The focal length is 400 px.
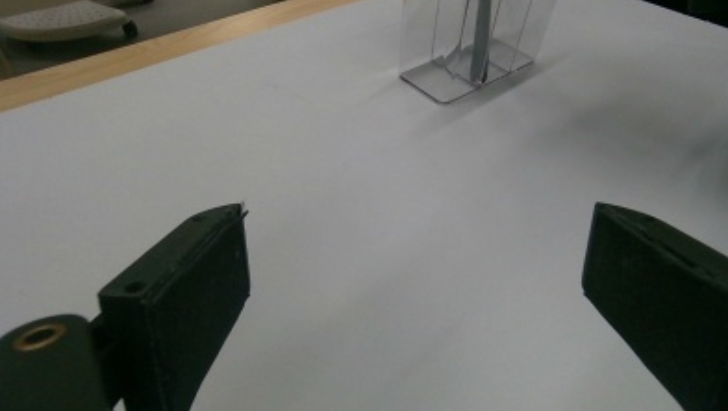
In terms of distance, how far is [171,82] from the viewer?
346mm

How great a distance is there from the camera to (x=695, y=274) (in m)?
0.067

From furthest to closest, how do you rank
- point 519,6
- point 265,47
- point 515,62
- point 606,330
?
point 265,47, point 515,62, point 519,6, point 606,330

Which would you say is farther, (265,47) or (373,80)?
(265,47)

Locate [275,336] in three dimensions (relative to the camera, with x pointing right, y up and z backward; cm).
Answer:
(-4.4, -6.4, -20.0)

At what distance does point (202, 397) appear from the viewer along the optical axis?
0.182m

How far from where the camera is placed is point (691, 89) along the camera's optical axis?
345 mm

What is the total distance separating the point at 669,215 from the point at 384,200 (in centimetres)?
18.4

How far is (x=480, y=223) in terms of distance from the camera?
247 mm

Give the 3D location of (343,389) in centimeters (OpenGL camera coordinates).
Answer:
(-0.9, -8.4, -18.4)

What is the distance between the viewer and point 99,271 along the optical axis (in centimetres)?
22.4

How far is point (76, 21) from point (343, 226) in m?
1.762

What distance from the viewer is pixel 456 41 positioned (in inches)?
11.27

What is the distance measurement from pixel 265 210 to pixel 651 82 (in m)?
0.355

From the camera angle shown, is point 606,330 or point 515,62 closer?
point 606,330

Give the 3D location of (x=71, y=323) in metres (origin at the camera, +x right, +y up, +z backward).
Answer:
(-0.045, -0.018, -0.062)

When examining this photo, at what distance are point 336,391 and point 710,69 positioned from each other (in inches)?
17.48

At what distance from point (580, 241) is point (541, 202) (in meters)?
0.034

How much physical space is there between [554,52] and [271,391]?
386 mm

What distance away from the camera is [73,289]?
0.217 metres

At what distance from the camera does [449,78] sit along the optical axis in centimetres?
30.9

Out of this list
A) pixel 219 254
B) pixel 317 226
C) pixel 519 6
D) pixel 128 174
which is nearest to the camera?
pixel 219 254

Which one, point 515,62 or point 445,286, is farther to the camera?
point 515,62
